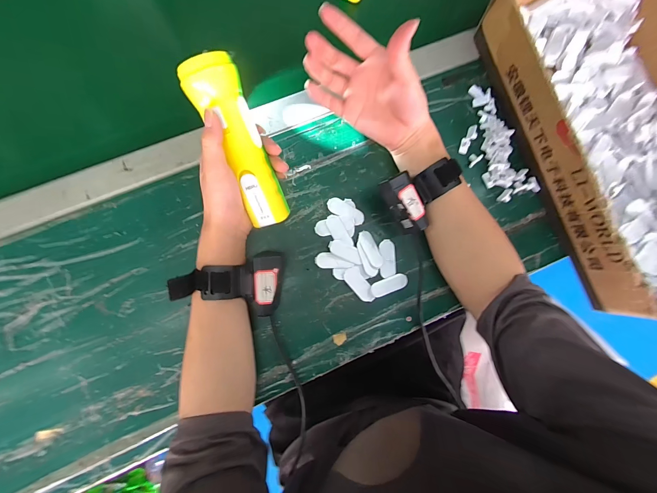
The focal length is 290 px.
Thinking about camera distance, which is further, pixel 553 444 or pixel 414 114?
pixel 414 114

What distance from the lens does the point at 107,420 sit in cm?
33.4

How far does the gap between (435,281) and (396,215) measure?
112 mm

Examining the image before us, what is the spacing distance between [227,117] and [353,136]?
0.17 metres

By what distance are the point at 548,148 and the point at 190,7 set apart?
0.73 m

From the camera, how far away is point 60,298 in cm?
34.0

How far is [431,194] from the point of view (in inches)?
13.28

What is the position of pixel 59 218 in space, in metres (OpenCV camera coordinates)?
(-0.313, -0.033, 0.340)

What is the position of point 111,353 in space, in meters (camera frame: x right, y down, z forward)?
(-0.250, 0.123, 0.336)

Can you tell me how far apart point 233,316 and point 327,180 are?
0.20m

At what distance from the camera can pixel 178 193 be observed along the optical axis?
353mm

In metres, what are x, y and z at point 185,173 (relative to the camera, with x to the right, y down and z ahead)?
(-0.176, -0.089, 0.358)

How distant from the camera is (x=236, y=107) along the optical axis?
0.28m

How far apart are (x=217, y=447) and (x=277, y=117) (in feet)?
1.20

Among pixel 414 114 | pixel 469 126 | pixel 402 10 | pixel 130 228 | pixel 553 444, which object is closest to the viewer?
pixel 553 444

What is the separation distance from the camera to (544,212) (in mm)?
399

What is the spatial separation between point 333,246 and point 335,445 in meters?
0.31

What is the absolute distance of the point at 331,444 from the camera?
442 mm

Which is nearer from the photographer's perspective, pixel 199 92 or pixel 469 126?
pixel 199 92

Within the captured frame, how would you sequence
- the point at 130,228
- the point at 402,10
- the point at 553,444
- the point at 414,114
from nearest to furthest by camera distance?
1. the point at 553,444
2. the point at 414,114
3. the point at 130,228
4. the point at 402,10

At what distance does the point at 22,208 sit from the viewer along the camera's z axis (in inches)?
13.20

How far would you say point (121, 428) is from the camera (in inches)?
13.26

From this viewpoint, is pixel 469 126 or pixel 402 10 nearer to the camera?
pixel 469 126
